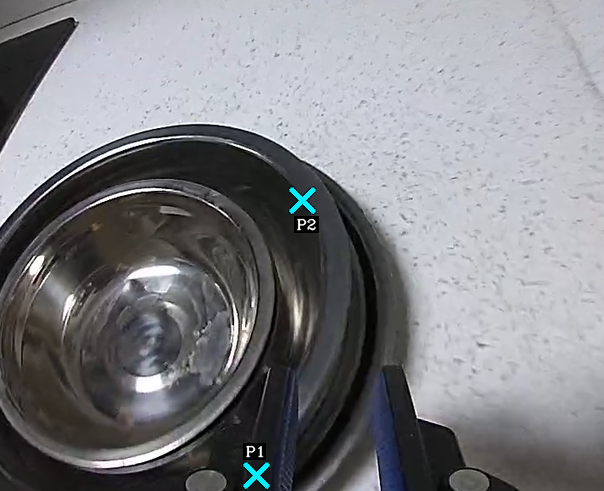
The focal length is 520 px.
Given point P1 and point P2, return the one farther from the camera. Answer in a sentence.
Of point P1 and point P2, the more distant from the viewpoint is point P2.

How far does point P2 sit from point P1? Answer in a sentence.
The Euclidean distance from point P1 to point P2 measures 5.5 inches.

